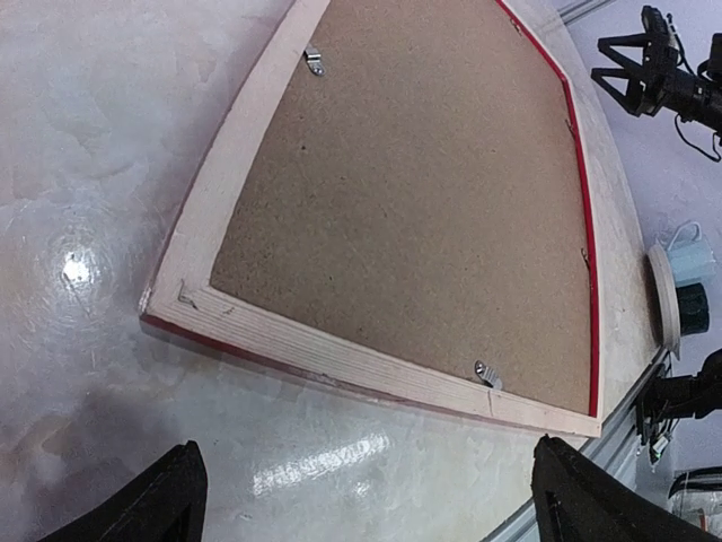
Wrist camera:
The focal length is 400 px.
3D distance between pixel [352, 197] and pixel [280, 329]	6.9 cm
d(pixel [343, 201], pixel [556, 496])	13.3 cm
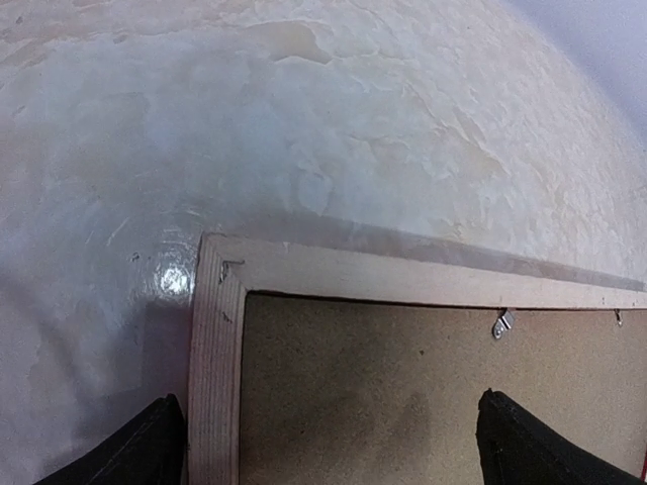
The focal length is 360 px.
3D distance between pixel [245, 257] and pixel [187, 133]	5.5 cm
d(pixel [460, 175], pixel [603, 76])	40.4 cm
